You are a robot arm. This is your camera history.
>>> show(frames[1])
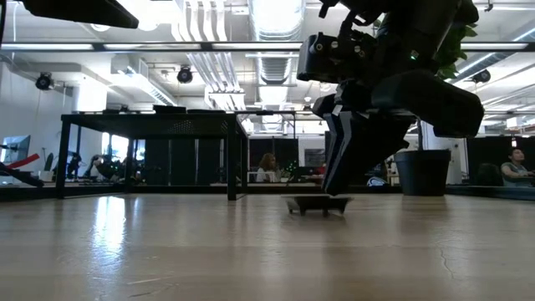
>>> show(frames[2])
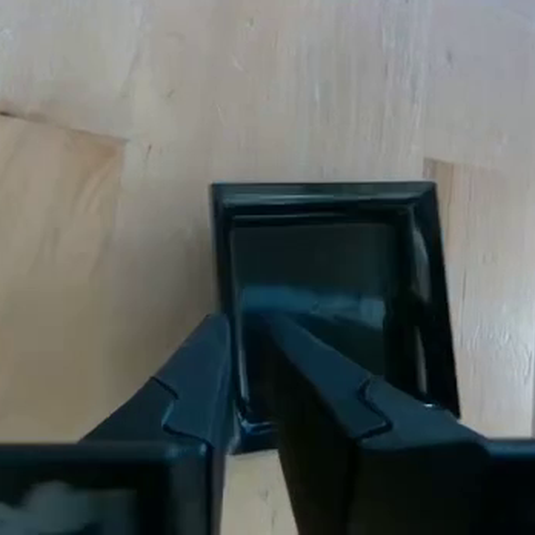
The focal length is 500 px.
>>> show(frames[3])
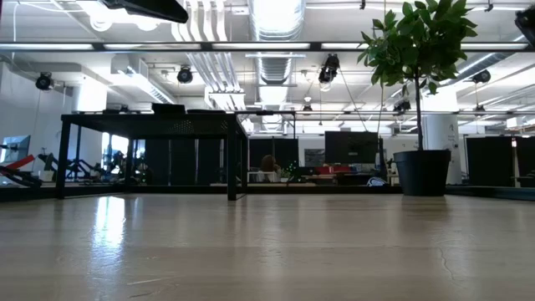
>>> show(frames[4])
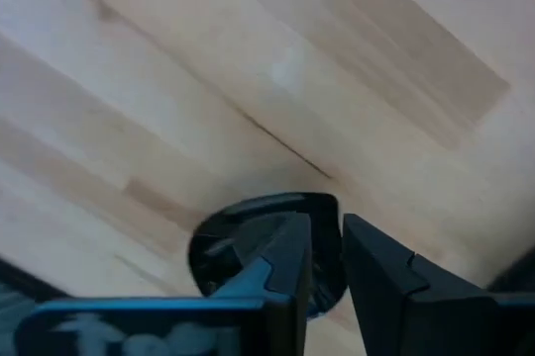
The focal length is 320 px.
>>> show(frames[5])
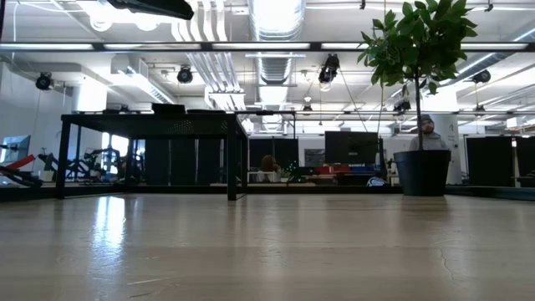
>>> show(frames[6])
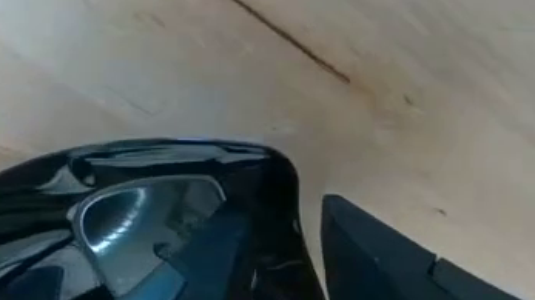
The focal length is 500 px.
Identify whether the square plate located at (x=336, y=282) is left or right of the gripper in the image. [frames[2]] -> right
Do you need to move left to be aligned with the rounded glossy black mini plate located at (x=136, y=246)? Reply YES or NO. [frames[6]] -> YES
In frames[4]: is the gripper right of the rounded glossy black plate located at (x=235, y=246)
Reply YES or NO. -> YES
